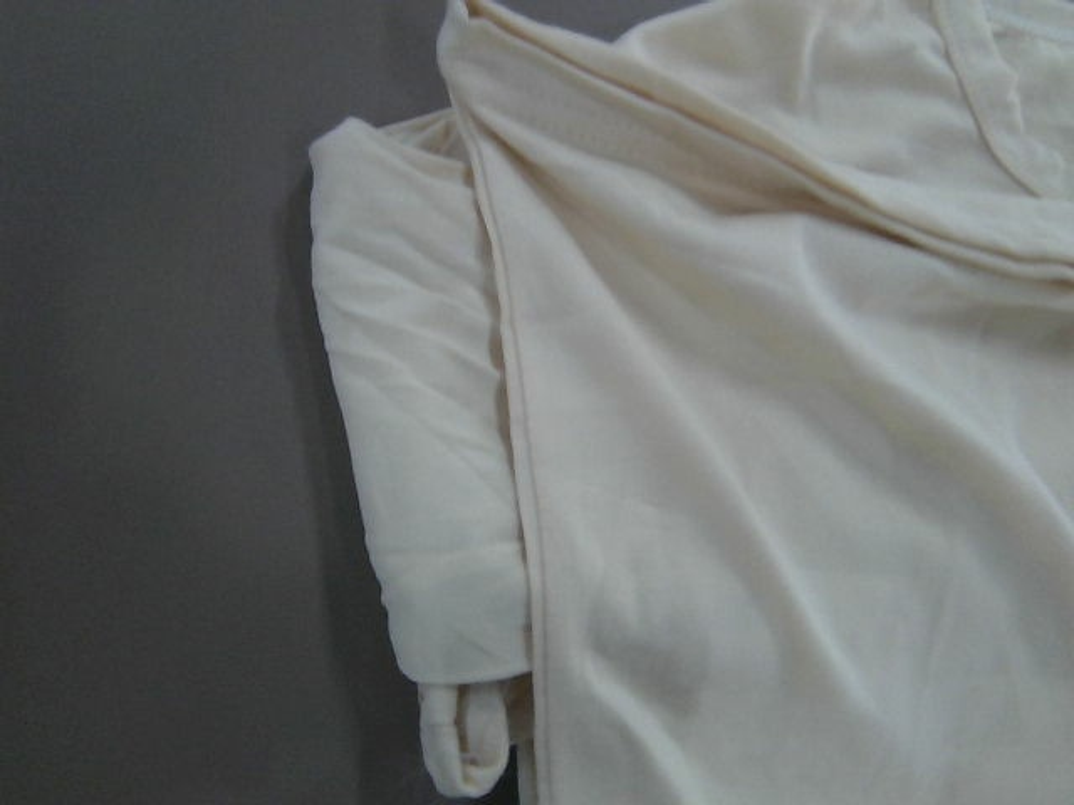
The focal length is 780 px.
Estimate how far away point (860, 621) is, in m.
0.201
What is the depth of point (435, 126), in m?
0.209
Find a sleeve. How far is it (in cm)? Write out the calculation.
Location: (405, 285)
Edges: (352, 467), (508, 440)
Size in pixels = √((508 − 352)² + (467 − 440)²) = 158 px
Physical size ≈ 3.6 cm
Distance from the camera = focal length × physical size ÷ size in pixels = 780 × 3.6 ÷ 158 = 17.8 cm
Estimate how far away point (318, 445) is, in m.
0.191
